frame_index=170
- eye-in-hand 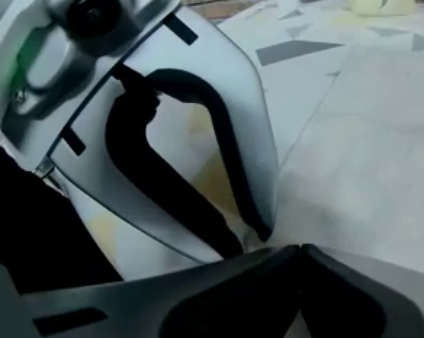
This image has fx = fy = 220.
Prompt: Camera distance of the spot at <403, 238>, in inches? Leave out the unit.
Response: 3.3

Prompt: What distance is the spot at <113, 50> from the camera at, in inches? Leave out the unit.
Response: 3.3

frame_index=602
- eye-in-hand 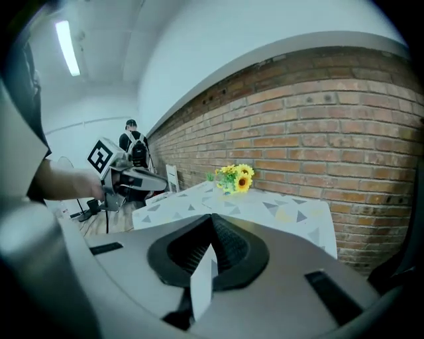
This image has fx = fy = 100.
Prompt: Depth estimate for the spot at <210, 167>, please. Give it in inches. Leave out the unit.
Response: 31.4

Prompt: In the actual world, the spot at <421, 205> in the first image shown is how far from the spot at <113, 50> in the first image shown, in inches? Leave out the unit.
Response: 6.7

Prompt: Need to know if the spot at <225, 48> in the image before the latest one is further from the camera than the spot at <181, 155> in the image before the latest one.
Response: No

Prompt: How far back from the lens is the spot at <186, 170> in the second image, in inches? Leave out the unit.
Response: 42.4

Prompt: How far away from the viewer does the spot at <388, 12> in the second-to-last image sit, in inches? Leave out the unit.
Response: 9.0

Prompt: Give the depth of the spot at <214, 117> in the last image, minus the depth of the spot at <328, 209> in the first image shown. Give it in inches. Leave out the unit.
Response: 20.8

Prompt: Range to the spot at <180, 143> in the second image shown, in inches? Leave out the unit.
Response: 42.0

